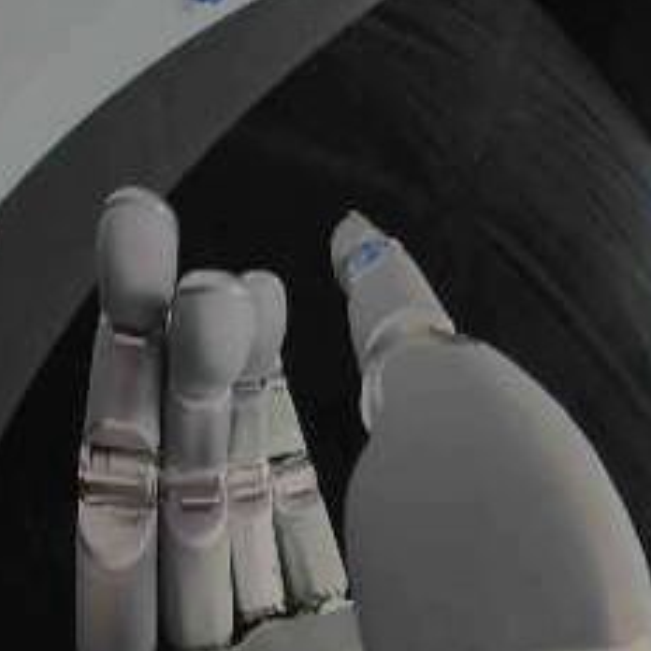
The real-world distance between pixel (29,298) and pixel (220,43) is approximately 229 millimeters.
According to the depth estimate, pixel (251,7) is 309 millimeters from the camera.
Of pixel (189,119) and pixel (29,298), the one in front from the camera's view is pixel (29,298).
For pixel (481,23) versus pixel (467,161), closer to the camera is pixel (467,161).
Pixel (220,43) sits 303 millimeters from the camera.
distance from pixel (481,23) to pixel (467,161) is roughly 1018 millimeters
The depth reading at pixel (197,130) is 355 millimeters.
